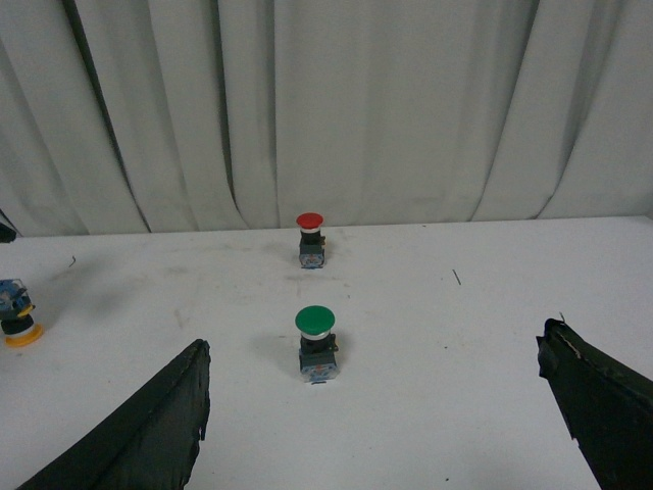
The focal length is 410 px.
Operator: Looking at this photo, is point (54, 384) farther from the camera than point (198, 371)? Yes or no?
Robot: Yes.
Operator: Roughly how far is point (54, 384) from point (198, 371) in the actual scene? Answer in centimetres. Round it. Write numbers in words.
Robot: Forty-four centimetres.
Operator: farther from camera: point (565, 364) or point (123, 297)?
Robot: Point (123, 297).
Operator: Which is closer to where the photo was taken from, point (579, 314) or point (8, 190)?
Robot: Point (579, 314).
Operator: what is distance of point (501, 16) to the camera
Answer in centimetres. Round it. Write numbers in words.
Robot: Fifty-two centimetres.
